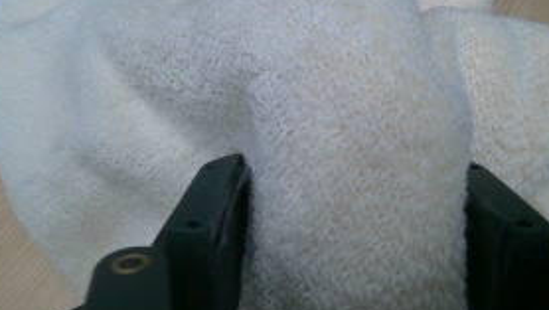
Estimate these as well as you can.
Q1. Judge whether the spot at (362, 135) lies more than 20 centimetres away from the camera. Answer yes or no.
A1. no

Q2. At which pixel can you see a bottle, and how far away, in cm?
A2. There isn't a bottle in this view.

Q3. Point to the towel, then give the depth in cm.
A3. (348, 125), 8 centimetres

